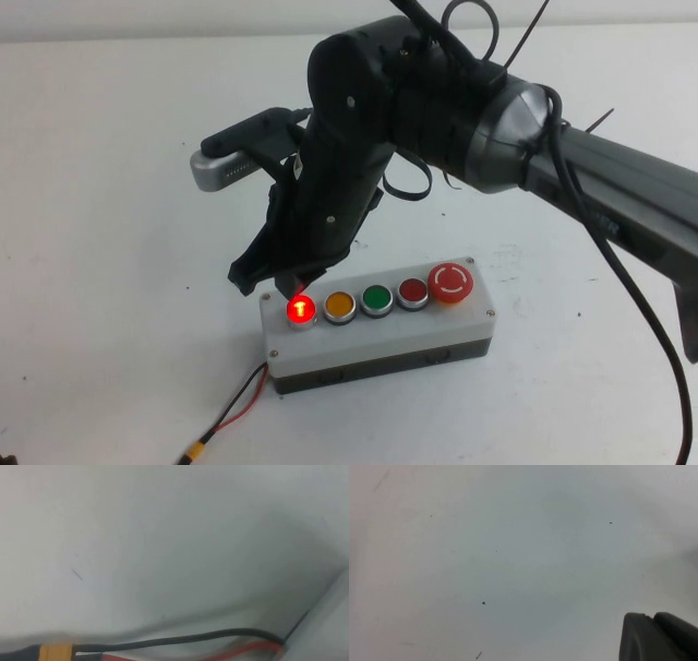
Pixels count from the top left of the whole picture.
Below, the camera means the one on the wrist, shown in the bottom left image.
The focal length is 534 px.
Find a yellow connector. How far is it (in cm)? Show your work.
Location: (57, 658)
Endpoints: (39, 656), (72, 656)
Span in pixels = 72 − 39 = 33 px
True span ≈ 1.6 cm
Distance = focal length × true span ÷ span in pixels = 534 × 1.6 ÷ 33 = 25.9 cm
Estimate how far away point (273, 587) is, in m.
0.230
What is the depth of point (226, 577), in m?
0.234
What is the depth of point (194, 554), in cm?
23.5
